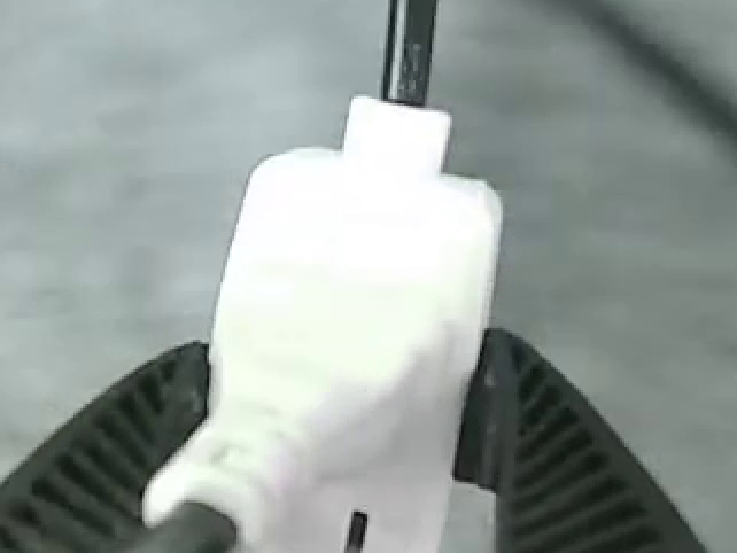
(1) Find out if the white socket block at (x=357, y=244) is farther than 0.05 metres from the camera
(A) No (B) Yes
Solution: (B) Yes
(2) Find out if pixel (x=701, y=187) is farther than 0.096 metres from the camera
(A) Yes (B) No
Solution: (A) Yes
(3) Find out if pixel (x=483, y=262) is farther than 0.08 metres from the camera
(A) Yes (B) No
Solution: (A) Yes
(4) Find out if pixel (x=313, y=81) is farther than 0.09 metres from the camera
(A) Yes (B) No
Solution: (A) Yes
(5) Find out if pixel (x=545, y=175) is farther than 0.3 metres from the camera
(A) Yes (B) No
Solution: (B) No
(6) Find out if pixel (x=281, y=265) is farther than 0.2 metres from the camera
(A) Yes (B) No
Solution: (B) No
